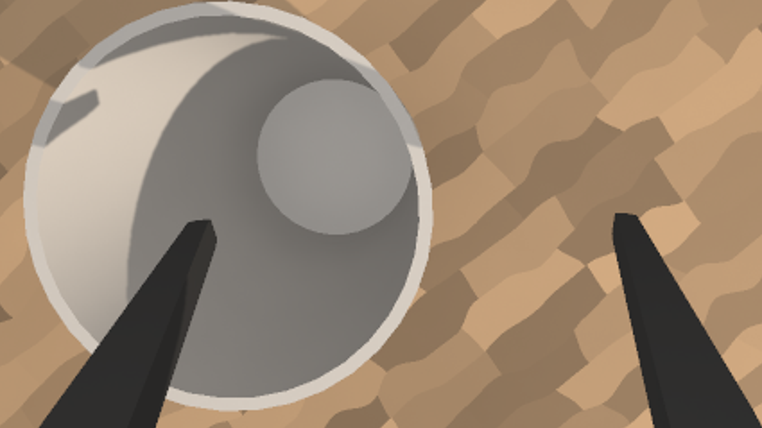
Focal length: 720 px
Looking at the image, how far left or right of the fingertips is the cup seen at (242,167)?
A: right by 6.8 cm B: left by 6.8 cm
B
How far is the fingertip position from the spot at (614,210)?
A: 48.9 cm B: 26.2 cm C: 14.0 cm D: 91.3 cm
C
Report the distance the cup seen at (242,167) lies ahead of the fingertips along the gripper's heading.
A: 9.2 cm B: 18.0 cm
A
